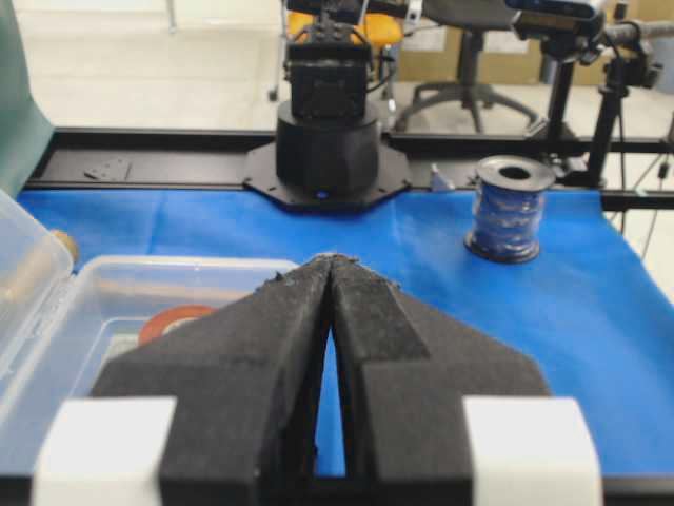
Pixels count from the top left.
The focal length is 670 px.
depth at the point at (455, 487) - 81mm
the point at (401, 209) distance from the point at (384, 219) - 33mm
the point at (601, 246) vs the point at (543, 353) closest - The point at (543, 353)
camera depth of the point at (80, 222) - 729mm
camera depth of the point at (401, 209) - 776mm
Distance (the point at (543, 353), the point at (601, 246)) - 212mm
the point at (384, 219) z-depth - 754mm
